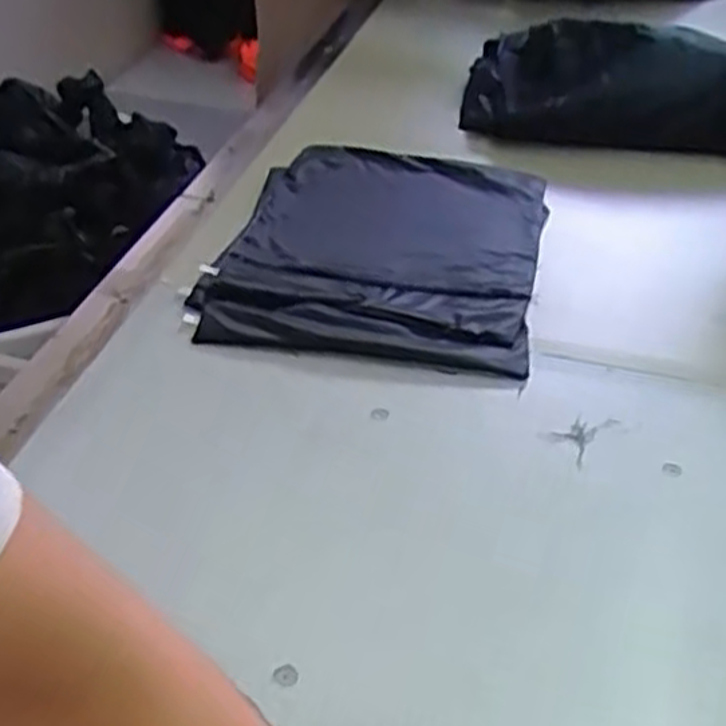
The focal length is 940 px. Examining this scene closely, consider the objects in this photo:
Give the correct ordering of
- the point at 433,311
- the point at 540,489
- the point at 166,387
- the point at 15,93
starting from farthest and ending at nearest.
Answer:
the point at 15,93 → the point at 433,311 → the point at 166,387 → the point at 540,489

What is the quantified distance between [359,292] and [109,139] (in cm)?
133.1

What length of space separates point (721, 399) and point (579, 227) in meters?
0.296

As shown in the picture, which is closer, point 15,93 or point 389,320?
point 389,320

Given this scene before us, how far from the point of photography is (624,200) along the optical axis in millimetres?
995

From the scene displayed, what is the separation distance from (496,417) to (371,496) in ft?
0.392

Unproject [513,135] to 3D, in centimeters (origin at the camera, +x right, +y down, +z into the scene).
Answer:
(18.1, -27.2, 113.4)

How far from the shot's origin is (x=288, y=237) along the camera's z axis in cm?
91.1

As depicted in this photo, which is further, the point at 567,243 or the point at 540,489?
the point at 567,243

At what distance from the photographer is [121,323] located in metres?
0.776

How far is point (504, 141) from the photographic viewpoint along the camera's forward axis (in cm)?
111.7

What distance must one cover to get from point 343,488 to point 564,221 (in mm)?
439

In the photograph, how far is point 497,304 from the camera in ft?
2.701

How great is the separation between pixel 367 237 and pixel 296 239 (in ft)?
0.230

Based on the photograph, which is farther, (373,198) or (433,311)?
(373,198)

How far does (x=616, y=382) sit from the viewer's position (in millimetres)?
759

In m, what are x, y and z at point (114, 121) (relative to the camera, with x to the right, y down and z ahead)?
(-0.533, -0.518, 2.026)

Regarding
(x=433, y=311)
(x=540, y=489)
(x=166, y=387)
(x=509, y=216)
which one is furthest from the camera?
(x=509, y=216)

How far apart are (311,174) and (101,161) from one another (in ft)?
3.274

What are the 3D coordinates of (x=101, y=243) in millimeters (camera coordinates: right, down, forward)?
(-455, -208, 1637)

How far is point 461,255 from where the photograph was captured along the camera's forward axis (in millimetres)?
896

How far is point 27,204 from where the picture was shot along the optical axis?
1.711 metres

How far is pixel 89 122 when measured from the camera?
6.682ft
